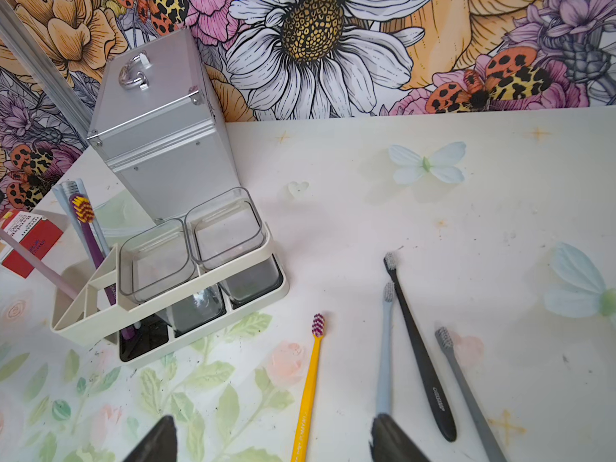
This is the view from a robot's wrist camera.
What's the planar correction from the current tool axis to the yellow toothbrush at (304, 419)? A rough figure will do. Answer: 29 mm to the right / 161 mm down.
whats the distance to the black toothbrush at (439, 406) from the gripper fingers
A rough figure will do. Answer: About 228 mm.
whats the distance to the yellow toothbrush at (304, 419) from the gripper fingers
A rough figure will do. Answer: About 204 mm.
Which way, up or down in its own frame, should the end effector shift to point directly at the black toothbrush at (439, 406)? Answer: Down.
